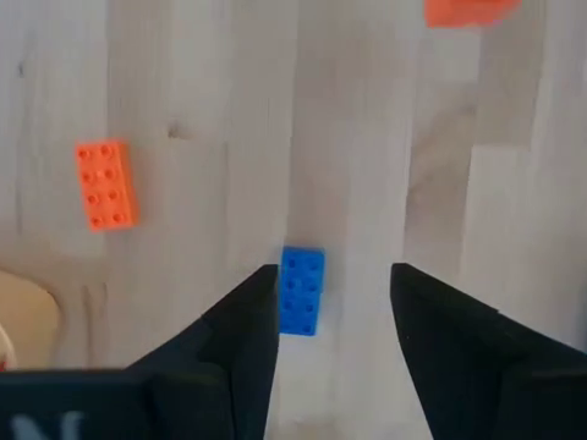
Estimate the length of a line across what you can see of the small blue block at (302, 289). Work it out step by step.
True size ≈ 6.7 cm
Endpoints: (302, 247), (302, 335)
Size in pixels = 335 − 247 = 88 px
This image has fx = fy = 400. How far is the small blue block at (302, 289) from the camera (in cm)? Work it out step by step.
Depth = focal length × true size / size in pixels = 400 × 6.7 / 88 = 30.5 cm
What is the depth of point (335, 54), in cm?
29.9
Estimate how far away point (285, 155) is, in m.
0.307
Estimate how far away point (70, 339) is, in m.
0.321
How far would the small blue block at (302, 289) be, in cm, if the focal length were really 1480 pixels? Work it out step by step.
Depth = focal length × true size / size in pixels = 1480 × 6.7 / 88 = 112.7 cm
